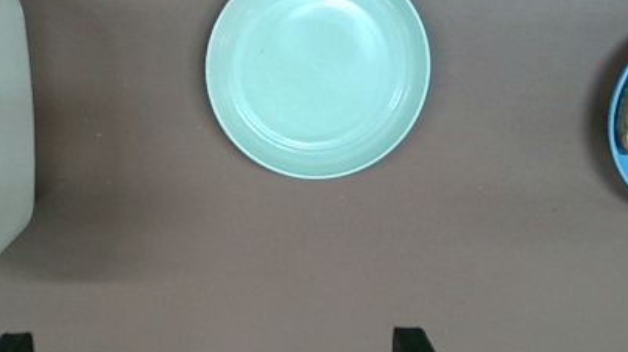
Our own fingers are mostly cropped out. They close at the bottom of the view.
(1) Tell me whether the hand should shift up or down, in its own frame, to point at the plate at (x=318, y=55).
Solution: up
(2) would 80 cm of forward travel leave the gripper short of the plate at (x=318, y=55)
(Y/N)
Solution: N
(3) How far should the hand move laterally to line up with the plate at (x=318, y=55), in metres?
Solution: right: 0.066 m
